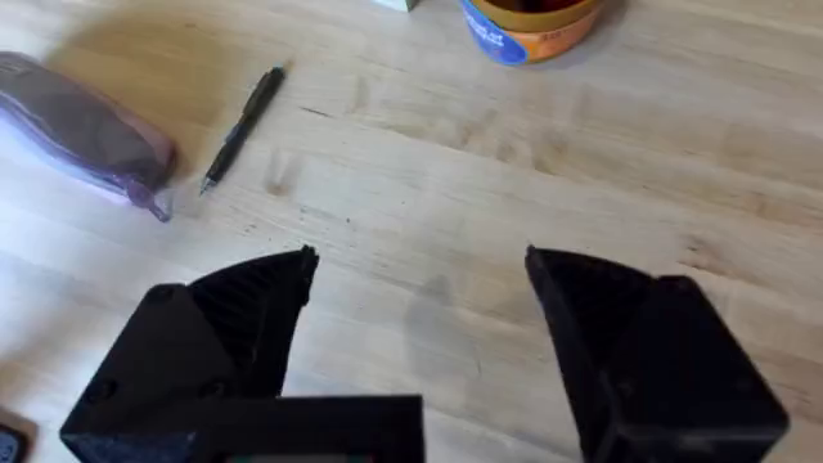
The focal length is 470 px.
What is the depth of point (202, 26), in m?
0.497
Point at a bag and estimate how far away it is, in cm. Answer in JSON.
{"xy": [84, 129], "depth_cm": 40.2}
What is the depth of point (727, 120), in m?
0.408
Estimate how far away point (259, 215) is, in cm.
45.1
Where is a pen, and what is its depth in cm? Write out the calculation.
Pixel: (242, 127)
Edges: (204, 192), (280, 65)
Apparent size = sqrt((280 - 204)^2 + (192 - 65)^2) = 148 px
Actual size: about 14.6 cm
Distance from the camera = focal length * actual size / apparent size = 470 * 14.6 / 148 = 46.4 cm
